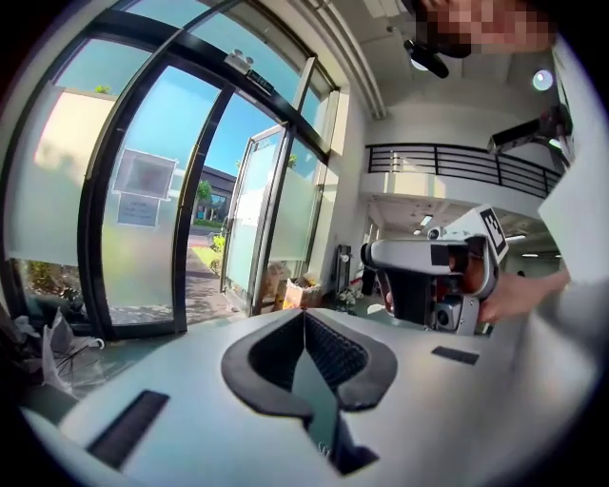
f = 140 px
measured depth of the spot at (302,107) (metres):
1.47
depth to the spot at (269,270) (metres):
1.85
the spot at (235,301) camera distance (metres):
1.70
the spot at (261,147) or the spot at (323,184) in front:
spot at (261,147)
direct distance the spot at (302,107)–the spot at (269,270) (metres):
2.20
